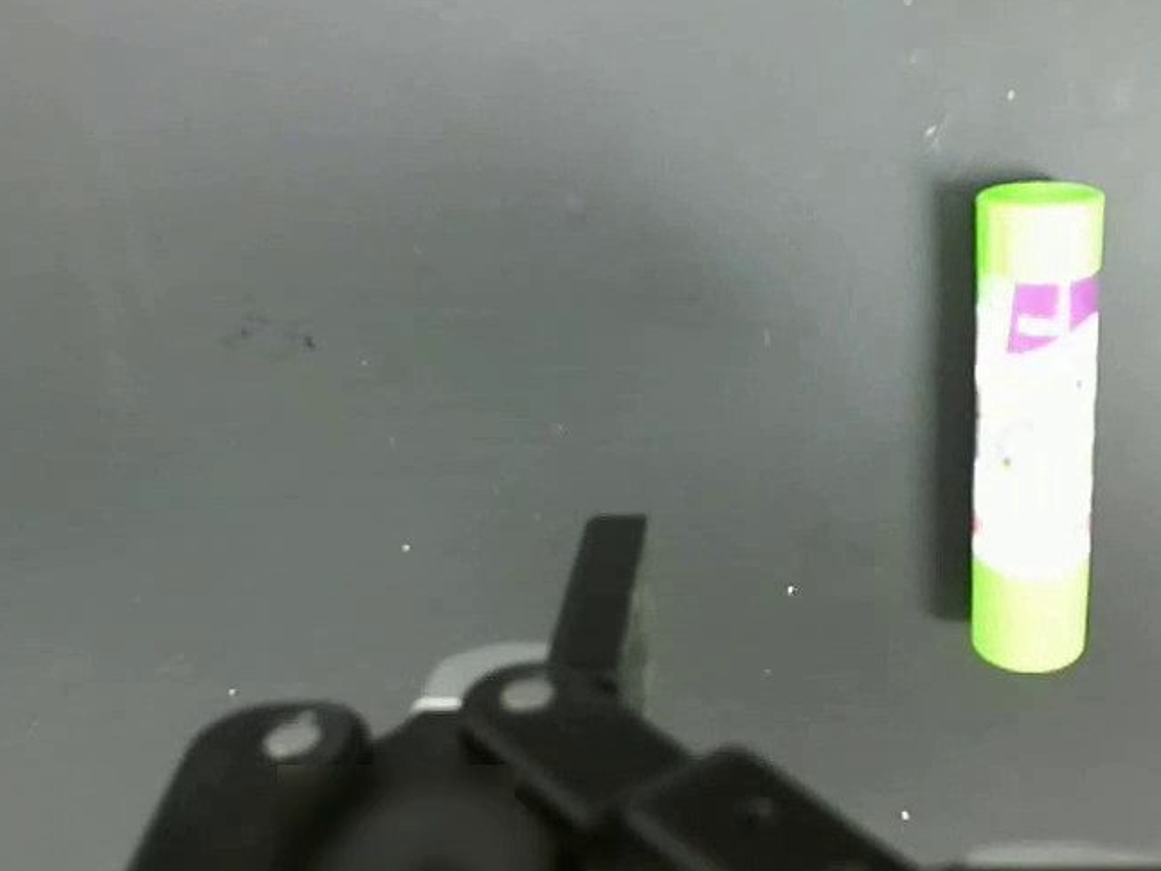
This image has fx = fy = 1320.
> Width of the white label please. (in centimetres)
2.4 cm
> I'd like the distance from the camera to the white label. (in centimetres)
28.3 cm
> The length of the white label is what? (in centimetres)
6.6 cm
